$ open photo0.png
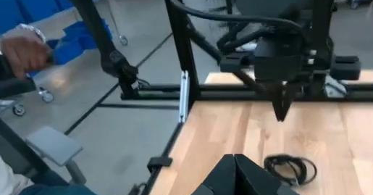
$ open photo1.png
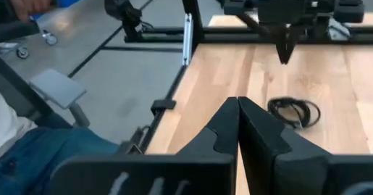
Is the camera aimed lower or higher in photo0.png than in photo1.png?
higher
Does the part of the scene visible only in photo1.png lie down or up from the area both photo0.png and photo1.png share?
down
